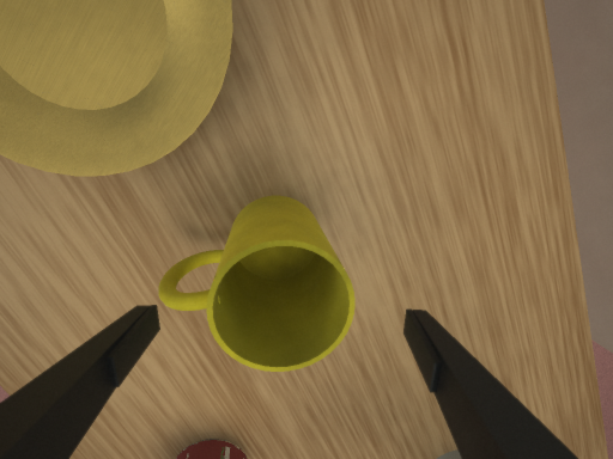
Taking depth into account, the mug at (x=271, y=288) and the plate at (x=107, y=79) are 18.9 centimeters apart.
Taking depth into account, the spot at pixel (x=333, y=323) and the spot at pixel (x=466, y=85) are 21.2 centimeters apart.
Taking depth into account, the spot at pixel (x=296, y=404) and the spot at pixel (x=346, y=99) are 28.9 centimeters apart.
Taking depth into account, the spot at pixel (x=354, y=37) and the spot at pixel (x=101, y=300) are 28.9 centimeters apart.
